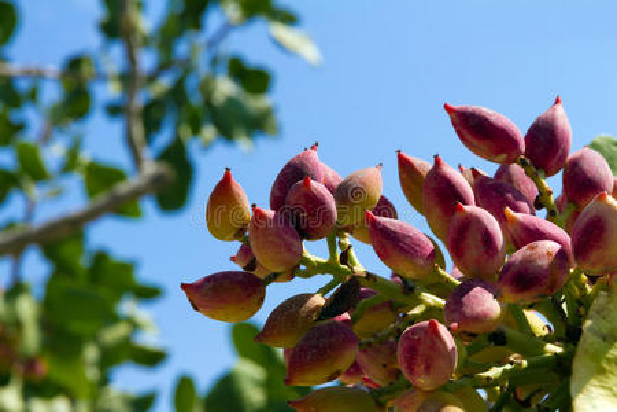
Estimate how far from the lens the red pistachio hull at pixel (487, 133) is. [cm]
27.3 cm
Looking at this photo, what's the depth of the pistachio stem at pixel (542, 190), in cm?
27.4 cm
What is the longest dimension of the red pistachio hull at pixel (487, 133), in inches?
0.9 in
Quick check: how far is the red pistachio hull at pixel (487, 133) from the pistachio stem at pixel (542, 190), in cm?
1.9 cm
